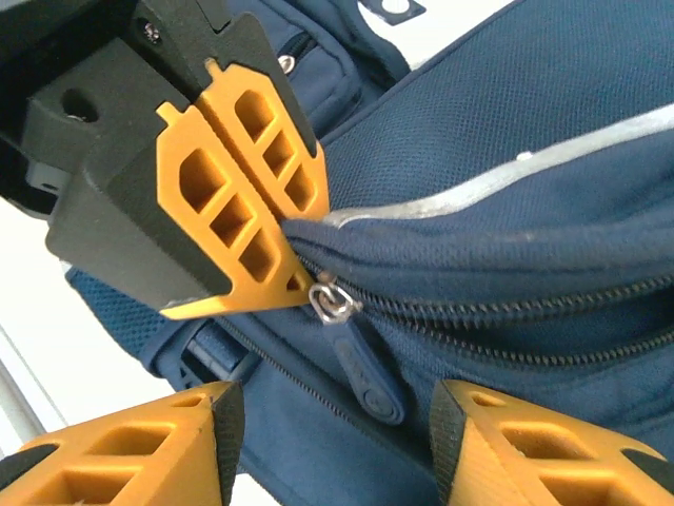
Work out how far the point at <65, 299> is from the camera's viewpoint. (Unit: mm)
263 mm
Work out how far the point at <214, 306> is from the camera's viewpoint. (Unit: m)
0.085 m
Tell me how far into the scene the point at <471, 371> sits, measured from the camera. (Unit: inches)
3.6 in
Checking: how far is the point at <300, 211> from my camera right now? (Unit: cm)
10.2 cm
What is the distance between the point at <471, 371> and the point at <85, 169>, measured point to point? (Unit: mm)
83 mm
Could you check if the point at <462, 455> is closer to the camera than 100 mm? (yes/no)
yes
